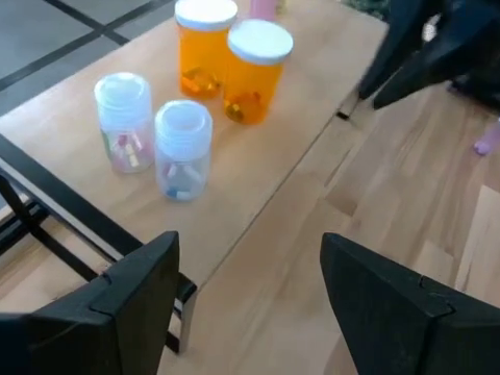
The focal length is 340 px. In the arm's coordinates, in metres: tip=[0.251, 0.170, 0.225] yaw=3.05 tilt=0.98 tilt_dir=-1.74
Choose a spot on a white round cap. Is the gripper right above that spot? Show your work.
White round cap: pixel (183, 119)
Spot straight below the gripper: (208, 370)
Offset right in the image ≈ -0.031 m
Offset up in the image ≈ 0.101 m
Image right, in the arm's axes = (cos(yaw), sin(yaw)) = (cos(3.05), sin(3.05)) = (-0.996, 0.091)
Image up, in the arm's axes = (-sin(yaw), cos(yaw)) = (-0.091, -0.996)
Move = offset right * image right + offset up * image up = -0.031 * (-0.996, 0.091) + 0.101 * (-0.091, -0.996) = (0.022, -0.103) m
Target = tip + move = (0.251, 0.170) + (0.022, -0.103) = (0.273, 0.067) m
Length of the move = sqrt(0.022^2 + (-0.103)^2) = 0.105 m
Lined up (within 0.02 m)? 0.105 >= 0.02, so no
